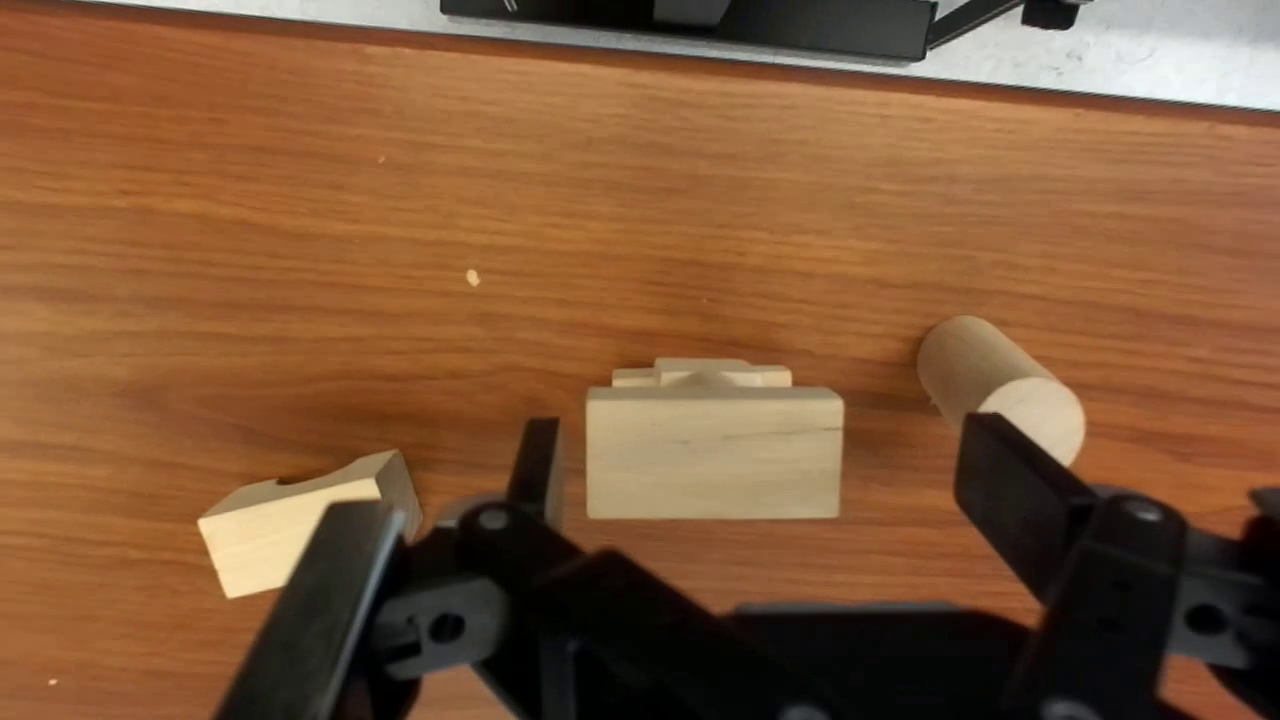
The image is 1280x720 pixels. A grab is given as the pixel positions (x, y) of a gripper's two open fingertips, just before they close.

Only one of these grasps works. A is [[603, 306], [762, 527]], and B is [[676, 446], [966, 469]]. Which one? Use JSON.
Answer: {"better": "A", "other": "finger_hits_object"}

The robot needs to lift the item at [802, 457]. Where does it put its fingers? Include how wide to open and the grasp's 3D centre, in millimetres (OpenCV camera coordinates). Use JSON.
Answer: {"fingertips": [[556, 425], [849, 425]], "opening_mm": 80, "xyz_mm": [17, 17, 199]}

